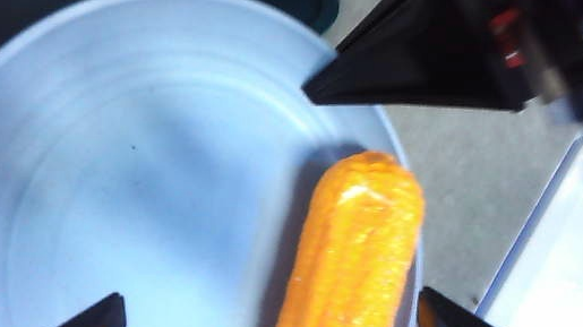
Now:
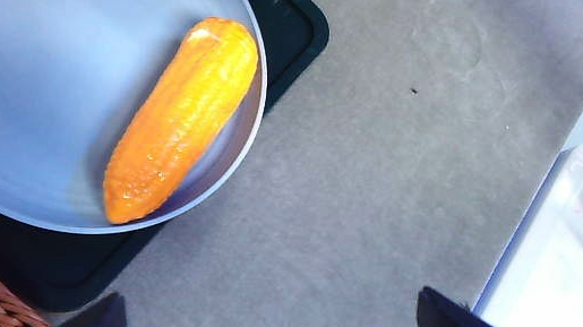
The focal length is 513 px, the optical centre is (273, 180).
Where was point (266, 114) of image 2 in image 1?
hidden
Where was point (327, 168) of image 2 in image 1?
hidden
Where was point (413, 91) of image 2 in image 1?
hidden
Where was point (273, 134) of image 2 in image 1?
hidden
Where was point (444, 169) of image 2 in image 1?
[454, 155]
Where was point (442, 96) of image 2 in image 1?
hidden
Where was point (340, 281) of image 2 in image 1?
hidden
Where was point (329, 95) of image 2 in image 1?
hidden
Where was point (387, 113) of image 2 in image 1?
hidden
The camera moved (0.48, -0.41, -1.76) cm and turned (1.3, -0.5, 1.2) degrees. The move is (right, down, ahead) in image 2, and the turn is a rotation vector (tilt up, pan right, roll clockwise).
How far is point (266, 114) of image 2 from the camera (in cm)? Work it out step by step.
Same point in image 1: hidden, so can't triangulate
Depth by eye ≈ 35.6 cm
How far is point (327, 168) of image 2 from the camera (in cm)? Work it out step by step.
Same point in image 1: hidden, so can't triangulate
Depth by eye ≈ 36.2 cm
